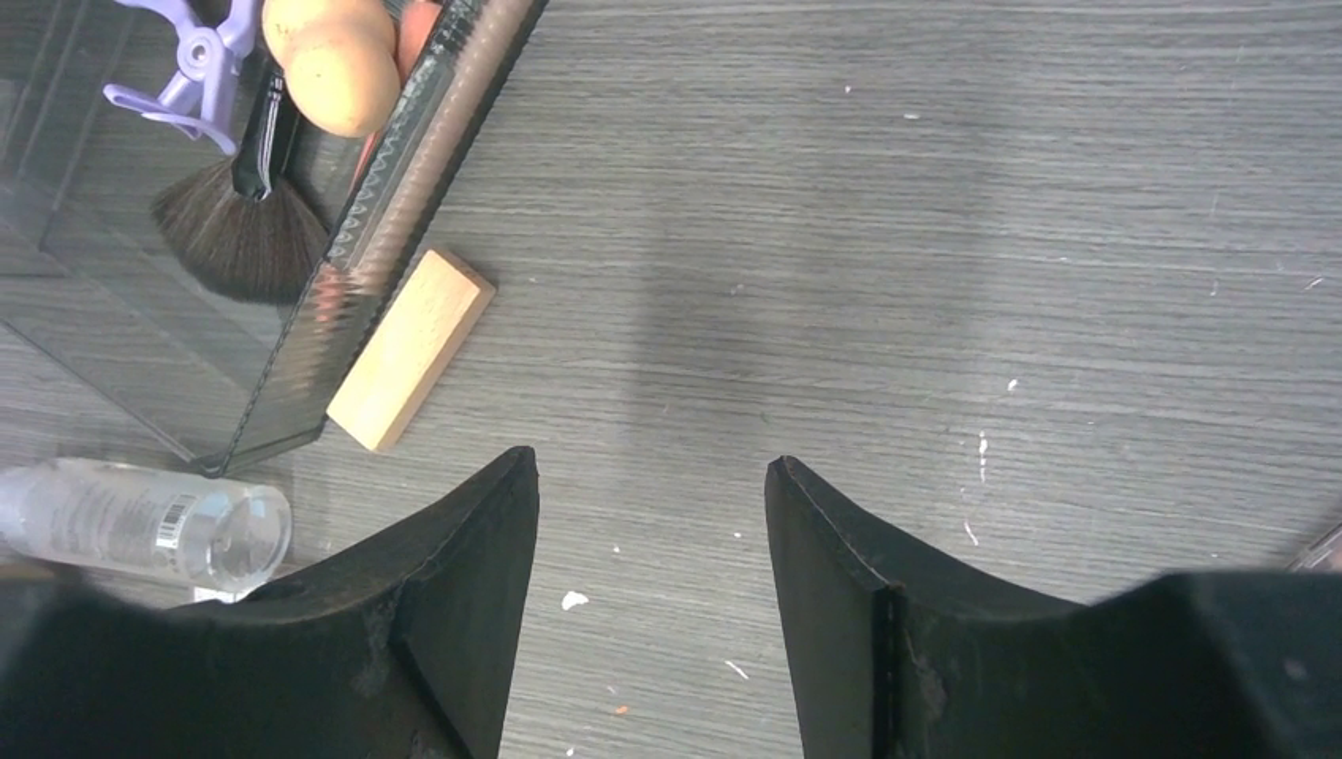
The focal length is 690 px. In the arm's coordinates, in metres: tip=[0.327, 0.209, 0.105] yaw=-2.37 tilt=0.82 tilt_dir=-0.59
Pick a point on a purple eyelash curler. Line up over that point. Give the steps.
Purple eyelash curler: pixel (211, 48)
Spot straight below the gripper: (709, 421)
Offset right in the image ≈ -0.167 m
Offset up in the image ≈ 0.129 m
Image right, in the arm's axes = (cos(yaw), sin(yaw)) = (cos(-2.37), sin(-2.37)) = (-0.717, -0.697)
Image up, in the arm's axes = (-sin(yaw), cos(yaw)) = (0.697, -0.717)
Move = offset right * image right + offset up * image up = -0.167 * (-0.717, -0.697) + 0.129 * (0.697, -0.717) = (0.210, 0.024) m
New position = tip + move = (0.327, 0.209) + (0.210, 0.024) = (0.537, 0.233) m
Length of the move = sqrt(0.210^2 + 0.024^2) = 0.211 m
Lined up before the move (within 0.02 m)? 0.211 >= 0.02, so no
